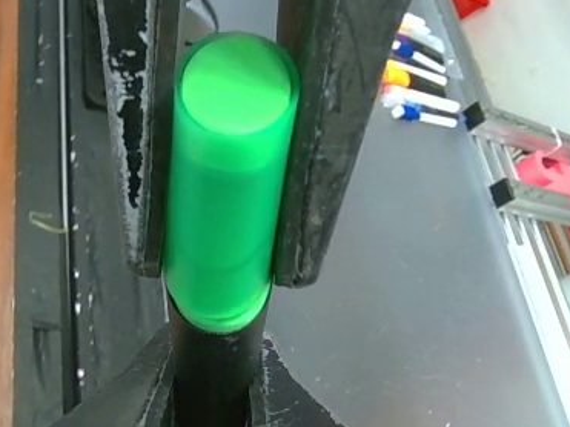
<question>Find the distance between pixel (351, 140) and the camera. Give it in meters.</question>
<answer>0.073 meters.</answer>
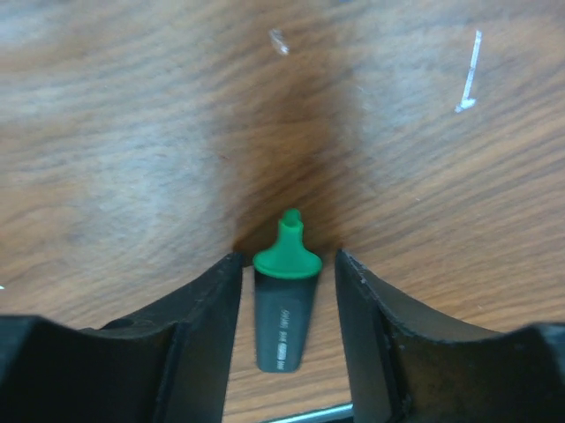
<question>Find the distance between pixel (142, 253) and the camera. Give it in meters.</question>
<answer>0.148 meters.</answer>
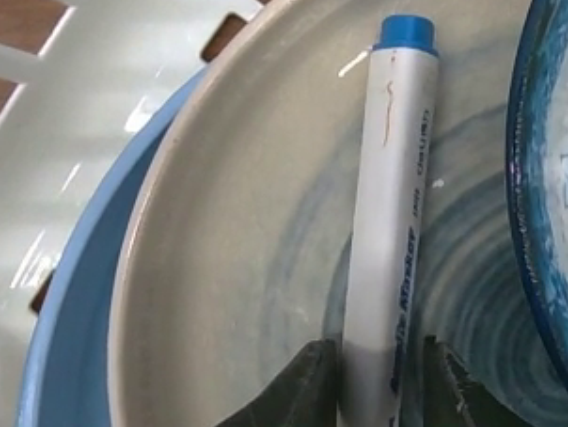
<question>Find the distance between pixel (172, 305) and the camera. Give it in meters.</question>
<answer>0.145 meters.</answer>
